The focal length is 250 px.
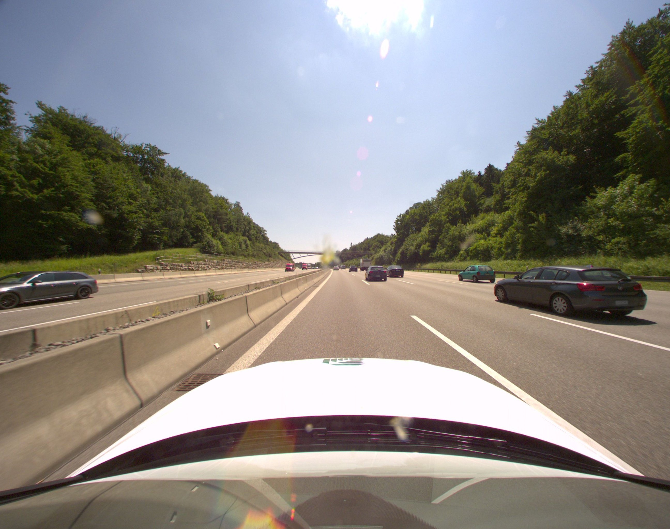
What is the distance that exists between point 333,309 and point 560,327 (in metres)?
6.02

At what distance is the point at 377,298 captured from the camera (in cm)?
1121

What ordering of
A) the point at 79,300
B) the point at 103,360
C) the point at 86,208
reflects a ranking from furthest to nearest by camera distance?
the point at 86,208, the point at 79,300, the point at 103,360

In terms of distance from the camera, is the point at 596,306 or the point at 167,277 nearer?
the point at 596,306

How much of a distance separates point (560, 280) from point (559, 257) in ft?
85.4

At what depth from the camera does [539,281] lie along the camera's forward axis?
805 cm

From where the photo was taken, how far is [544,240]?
96.2ft

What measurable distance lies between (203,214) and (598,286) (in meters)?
80.7

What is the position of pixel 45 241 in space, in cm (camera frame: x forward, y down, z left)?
(2888, -240, 3393)

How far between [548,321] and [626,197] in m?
26.7

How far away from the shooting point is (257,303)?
22.8 ft

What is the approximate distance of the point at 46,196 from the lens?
2642 centimetres

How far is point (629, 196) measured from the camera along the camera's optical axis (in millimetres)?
22240

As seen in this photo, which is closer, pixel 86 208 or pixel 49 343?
pixel 49 343

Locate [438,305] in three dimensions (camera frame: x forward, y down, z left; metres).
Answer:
(9.04, 1.53, -3.57)

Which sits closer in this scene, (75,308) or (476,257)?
(75,308)

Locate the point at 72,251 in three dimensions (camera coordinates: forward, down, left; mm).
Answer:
(33008, -1504, 35197)

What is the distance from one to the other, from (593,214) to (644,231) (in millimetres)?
7130

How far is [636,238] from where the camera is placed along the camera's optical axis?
20.8 metres

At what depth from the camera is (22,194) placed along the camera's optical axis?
83.3ft

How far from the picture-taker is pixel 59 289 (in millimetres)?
11326

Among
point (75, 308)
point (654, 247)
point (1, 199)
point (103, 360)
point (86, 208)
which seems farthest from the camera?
point (86, 208)

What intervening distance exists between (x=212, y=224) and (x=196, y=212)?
287 inches
